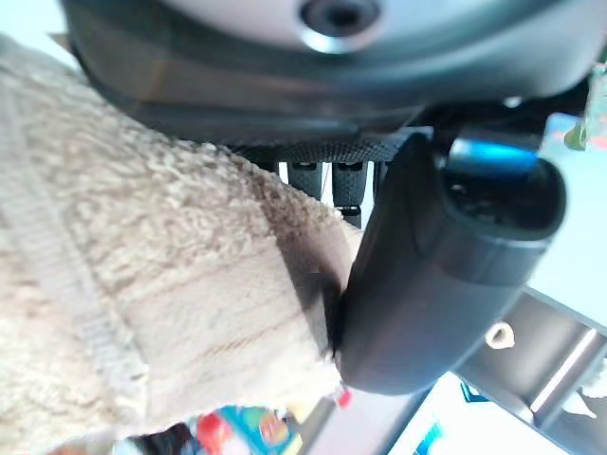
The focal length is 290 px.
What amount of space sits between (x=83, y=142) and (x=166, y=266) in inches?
1.29

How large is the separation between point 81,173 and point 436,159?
7.5 centimetres

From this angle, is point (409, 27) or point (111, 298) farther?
point (111, 298)

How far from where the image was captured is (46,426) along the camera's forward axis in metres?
0.068

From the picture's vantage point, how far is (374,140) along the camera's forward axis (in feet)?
0.224

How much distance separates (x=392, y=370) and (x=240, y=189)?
64 mm

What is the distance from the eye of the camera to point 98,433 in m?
0.073

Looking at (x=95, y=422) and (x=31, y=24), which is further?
(x=31, y=24)

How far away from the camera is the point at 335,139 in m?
0.069

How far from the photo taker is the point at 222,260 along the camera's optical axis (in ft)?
0.255

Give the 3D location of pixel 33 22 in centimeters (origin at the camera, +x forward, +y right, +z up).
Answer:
(10.2, -10.4, 8.0)

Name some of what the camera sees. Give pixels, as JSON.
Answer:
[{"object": "cloth", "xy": [141, 284]}]

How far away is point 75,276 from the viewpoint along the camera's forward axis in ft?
0.211

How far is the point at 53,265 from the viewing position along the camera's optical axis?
0.062 m

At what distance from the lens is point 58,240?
2.48 inches

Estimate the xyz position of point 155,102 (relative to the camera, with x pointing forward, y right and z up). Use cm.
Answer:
(5.6, -3.2, 2.7)

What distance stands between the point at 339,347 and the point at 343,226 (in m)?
0.036

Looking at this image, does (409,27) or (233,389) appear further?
(233,389)
